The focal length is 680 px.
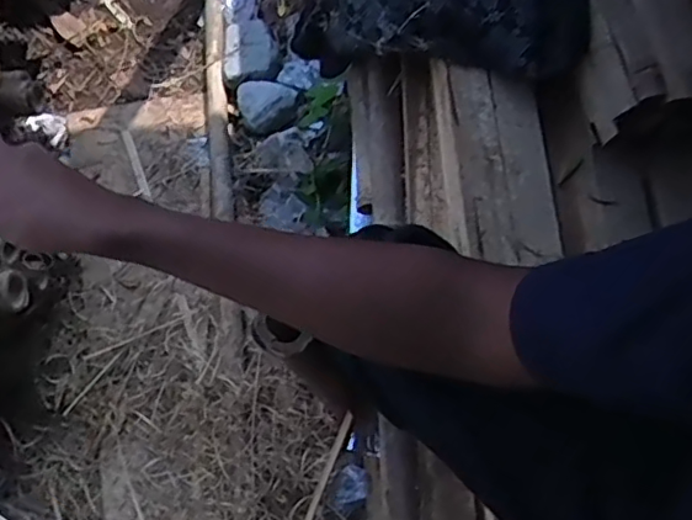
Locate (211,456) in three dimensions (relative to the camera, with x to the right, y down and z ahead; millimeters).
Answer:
(-275, 400, 1393)

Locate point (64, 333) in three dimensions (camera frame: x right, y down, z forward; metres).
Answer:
(-0.625, 0.163, 1.519)

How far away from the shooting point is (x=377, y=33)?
2.681 feet

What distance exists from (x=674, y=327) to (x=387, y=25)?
558mm

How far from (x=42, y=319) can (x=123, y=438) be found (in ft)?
1.051

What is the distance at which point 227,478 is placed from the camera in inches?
53.90

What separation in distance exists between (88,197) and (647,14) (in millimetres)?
598

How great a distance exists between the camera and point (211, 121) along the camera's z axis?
5.860 ft

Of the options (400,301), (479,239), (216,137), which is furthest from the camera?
(216,137)

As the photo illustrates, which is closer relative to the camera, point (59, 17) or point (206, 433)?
point (206, 433)

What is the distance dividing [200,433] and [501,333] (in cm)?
112.0

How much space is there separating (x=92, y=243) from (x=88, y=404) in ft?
3.766

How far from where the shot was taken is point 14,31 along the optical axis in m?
1.870

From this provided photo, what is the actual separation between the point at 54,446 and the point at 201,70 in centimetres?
101.8

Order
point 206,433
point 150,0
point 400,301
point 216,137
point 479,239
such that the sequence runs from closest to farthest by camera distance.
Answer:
point 400,301, point 479,239, point 206,433, point 216,137, point 150,0

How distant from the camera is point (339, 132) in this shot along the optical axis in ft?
5.429

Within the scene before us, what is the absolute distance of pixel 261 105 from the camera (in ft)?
5.624

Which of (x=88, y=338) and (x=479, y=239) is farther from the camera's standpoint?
(x=88, y=338)

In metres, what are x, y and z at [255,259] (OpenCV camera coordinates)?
(-0.059, 0.000, 0.446)

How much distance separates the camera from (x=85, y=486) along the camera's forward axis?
1.422 m

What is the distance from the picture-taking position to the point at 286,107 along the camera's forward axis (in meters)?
1.695

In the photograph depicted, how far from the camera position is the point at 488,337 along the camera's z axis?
421 millimetres

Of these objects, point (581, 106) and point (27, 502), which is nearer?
point (581, 106)
